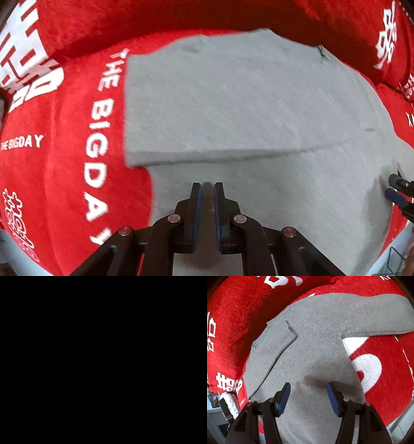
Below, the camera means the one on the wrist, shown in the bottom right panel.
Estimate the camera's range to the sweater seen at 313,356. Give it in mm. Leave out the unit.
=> 149
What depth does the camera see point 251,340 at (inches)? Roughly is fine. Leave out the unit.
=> 12
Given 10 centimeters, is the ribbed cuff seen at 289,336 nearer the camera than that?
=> no
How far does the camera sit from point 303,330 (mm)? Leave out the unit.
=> 168
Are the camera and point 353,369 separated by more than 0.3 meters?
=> no
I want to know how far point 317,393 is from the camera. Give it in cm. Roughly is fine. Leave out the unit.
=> 14
